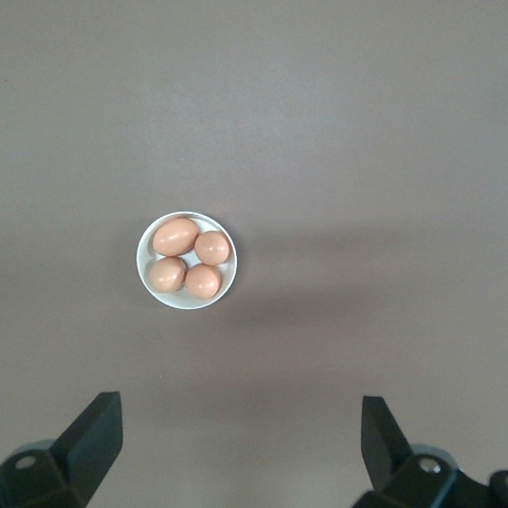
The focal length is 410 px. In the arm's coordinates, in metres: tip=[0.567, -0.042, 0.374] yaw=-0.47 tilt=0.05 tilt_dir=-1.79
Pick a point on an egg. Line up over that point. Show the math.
Egg: pixel (202, 279)
Where the gripper would land: (257, 253)
Gap right in the image ≈ -0.066 m
Gap up in the image ≈ -0.023 m
Image right, in the arm's axes = (cos(yaw), sin(yaw)) = (cos(-0.47), sin(-0.47)) = (0.892, -0.453)
Image up, in the arm's axes = (-sin(yaw), cos(yaw)) = (0.453, 0.892)
Move = gap right × image right + gap up × image up = -0.066 × (0.892, -0.453) + (-0.023) × (0.453, 0.892) = (-0.069, 0.009) m
New position = tip + move = (0.567, -0.042) + (-0.069, 0.009) = (0.498, -0.033) m
Length of the move = √((-0.069)² + 0.009²) = 0.070 m
Lined up before moving (within 0.02 m)? 0.070 ≥ 0.02, so no
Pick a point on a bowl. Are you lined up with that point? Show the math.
Bowl: pixel (181, 298)
Where the gripper would land: (257, 253)
Gap right in the image ≈ -0.095 m
Gap up in the image ≈ -0.048 m
Image right, in the arm's axes = (cos(yaw), sin(yaw)) = (cos(-0.47), sin(-0.47)) = (0.892, -0.453)
Image up, in the arm's axes = (-sin(yaw), cos(yaw)) = (0.453, 0.892)
Move = gap right × image right + gap up × image up = -0.095 × (0.892, -0.453) + (-0.048) × (0.453, 0.892) = (-0.106, 0.000) m
New position = tip + move = (0.567, -0.042) + (-0.106, 0.000) = (0.461, -0.042) m
Length of the move = √((-0.106)² + 0.000²) = 0.106 m
Lined up (within 0.02 m)? 0.106 ≥ 0.02, so no
